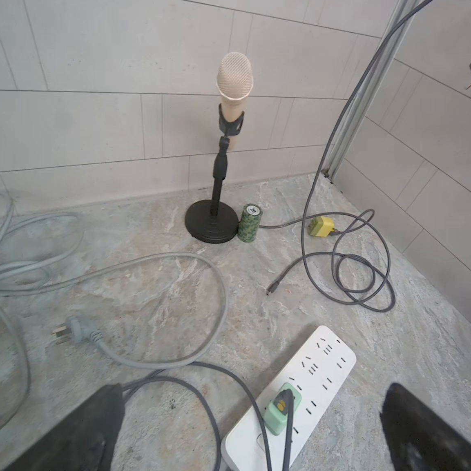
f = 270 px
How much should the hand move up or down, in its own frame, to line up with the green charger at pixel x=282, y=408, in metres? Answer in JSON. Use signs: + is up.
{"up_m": -0.197}
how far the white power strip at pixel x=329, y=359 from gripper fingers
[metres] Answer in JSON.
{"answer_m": 0.348}
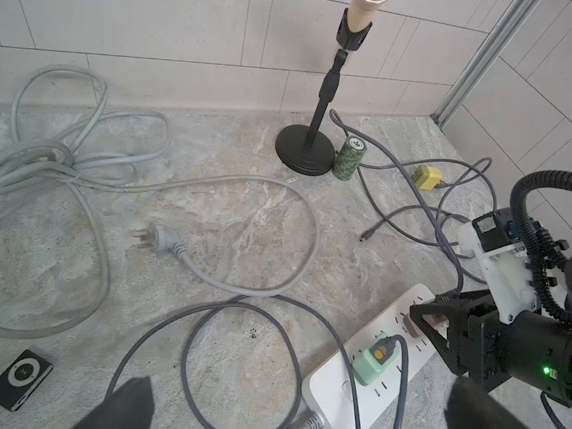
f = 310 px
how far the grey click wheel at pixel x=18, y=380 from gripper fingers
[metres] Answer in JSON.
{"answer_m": 0.318}
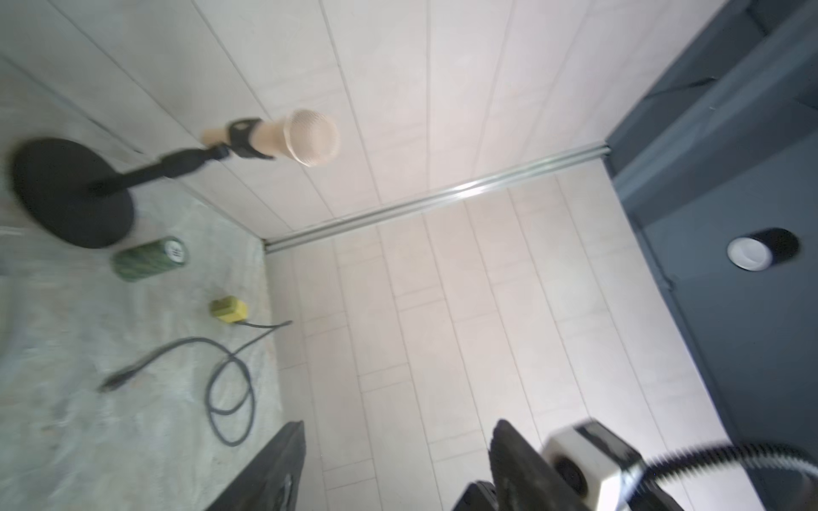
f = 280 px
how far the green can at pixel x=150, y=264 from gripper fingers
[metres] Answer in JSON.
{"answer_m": 0.392}
